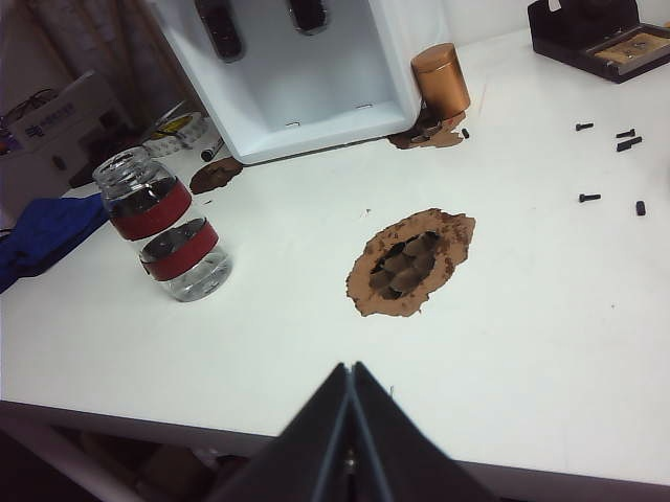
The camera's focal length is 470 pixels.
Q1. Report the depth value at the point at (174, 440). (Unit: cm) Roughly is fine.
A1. 32 cm

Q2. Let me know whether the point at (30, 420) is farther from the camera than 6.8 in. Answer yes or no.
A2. yes

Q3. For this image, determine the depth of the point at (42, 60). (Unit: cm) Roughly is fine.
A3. 239 cm

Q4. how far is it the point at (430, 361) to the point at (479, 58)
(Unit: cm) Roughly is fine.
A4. 49 cm

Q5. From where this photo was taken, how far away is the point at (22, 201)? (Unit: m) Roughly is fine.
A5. 2.06 m

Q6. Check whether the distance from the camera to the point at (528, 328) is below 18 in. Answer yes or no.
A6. yes

